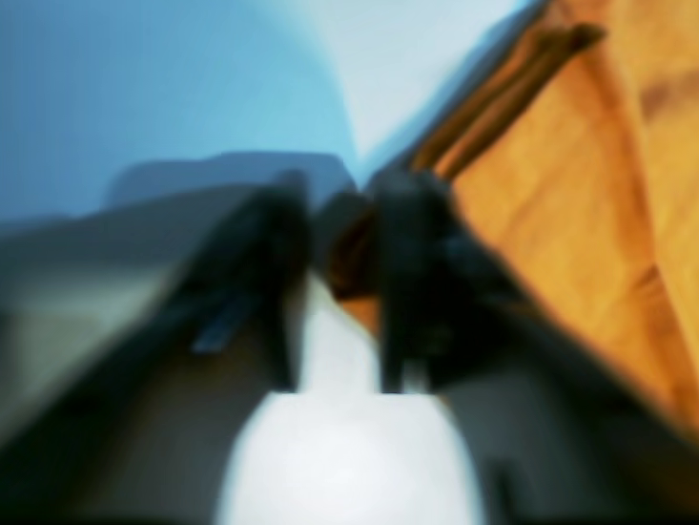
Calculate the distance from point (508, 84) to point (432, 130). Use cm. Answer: 2.5 centimetres
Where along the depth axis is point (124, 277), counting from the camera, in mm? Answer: 99 millimetres
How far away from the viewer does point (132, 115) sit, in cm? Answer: 9.8 centimetres
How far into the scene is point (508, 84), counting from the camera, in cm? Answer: 13.2 centimetres
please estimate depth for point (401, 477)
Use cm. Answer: 14.5 centimetres
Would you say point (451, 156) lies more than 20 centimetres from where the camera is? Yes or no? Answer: no
